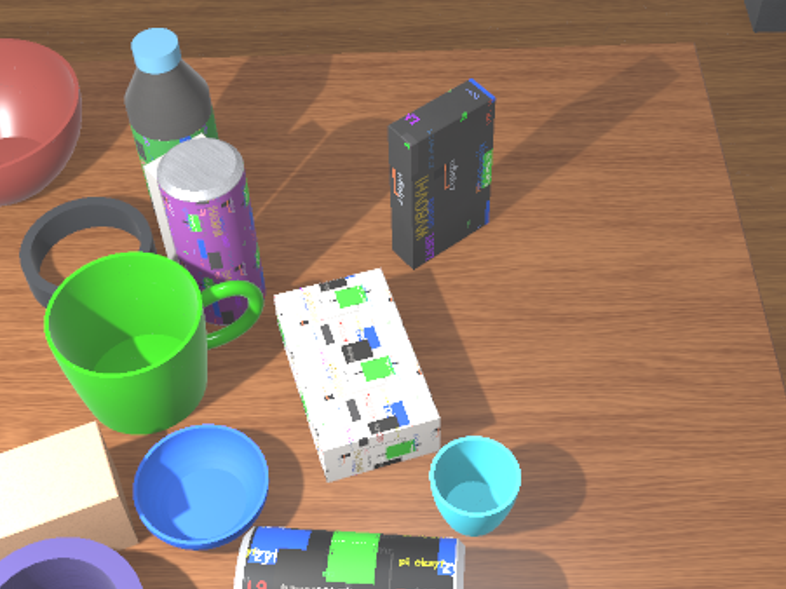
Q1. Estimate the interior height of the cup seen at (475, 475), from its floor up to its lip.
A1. 3.8 cm

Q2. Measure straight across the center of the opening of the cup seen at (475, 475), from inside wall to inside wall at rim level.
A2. 4.8 cm

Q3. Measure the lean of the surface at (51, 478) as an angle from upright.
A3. 90°

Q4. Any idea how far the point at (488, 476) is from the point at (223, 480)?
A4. 16.4 cm

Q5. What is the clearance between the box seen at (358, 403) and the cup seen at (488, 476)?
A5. 1.9 cm

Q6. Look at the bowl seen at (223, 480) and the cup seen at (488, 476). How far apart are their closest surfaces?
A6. 9.7 cm

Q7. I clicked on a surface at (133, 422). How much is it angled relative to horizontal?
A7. 82°

